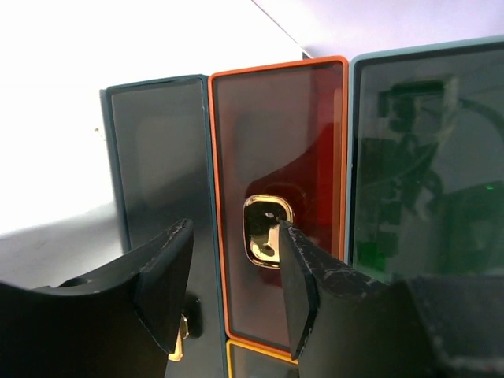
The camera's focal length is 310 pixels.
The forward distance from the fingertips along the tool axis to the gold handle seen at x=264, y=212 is 1.0cm.
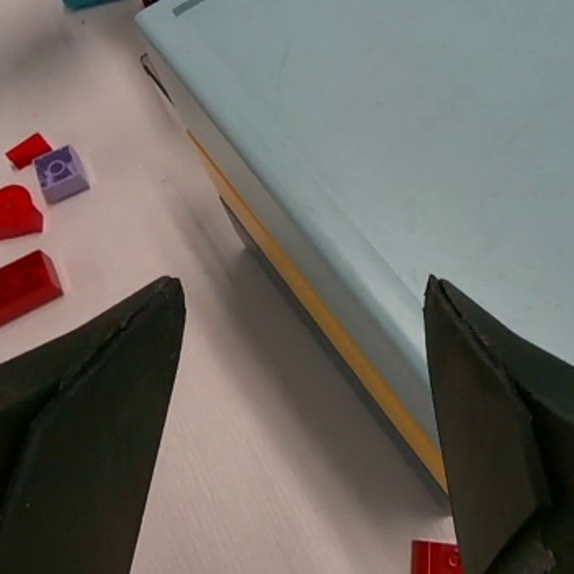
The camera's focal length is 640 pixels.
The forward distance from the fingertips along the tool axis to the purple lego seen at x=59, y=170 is 26.6cm.
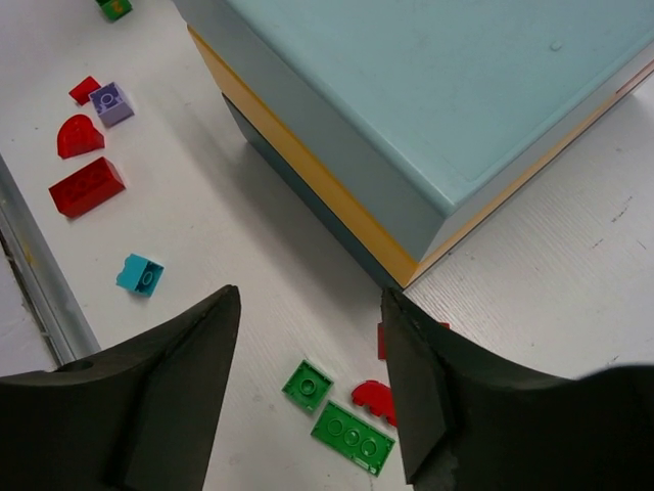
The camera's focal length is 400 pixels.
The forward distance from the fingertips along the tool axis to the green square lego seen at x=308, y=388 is 4.5cm.
